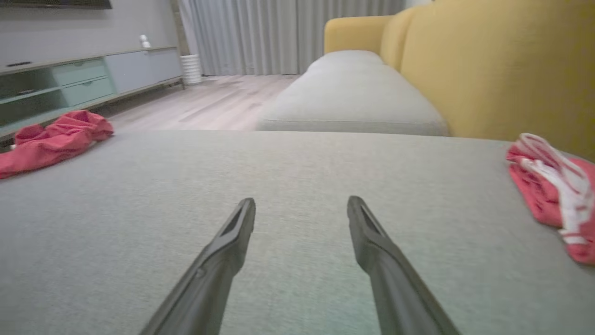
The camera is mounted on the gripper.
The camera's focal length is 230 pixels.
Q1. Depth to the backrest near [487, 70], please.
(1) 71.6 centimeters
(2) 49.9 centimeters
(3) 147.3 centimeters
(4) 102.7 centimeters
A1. (2)

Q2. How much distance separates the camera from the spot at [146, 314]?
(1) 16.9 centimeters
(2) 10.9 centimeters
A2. (1)

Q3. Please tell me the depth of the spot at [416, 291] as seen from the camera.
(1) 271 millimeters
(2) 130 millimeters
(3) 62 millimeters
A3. (3)

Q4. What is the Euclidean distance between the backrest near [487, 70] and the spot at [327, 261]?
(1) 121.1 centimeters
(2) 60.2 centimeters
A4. (2)

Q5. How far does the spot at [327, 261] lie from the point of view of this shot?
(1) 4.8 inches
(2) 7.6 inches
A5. (2)

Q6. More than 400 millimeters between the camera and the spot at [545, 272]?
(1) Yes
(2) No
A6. (2)

